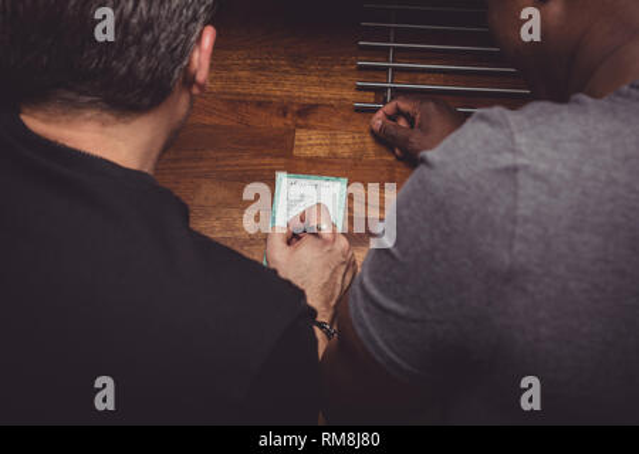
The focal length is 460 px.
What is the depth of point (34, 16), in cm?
34.4
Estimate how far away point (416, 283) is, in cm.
34.3
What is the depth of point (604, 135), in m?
0.315
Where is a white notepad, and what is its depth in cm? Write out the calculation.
Position in the image: (308, 197)
Edge pixels: (274, 199), (345, 195)
Apparent span = √((345 − 274)² + (199 − 195)²) = 71 px
Actual span ≈ 9.3 cm
Distance = focal length × actual span ÷ apparent span = 460 × 9.3 ÷ 71 = 60.3 cm
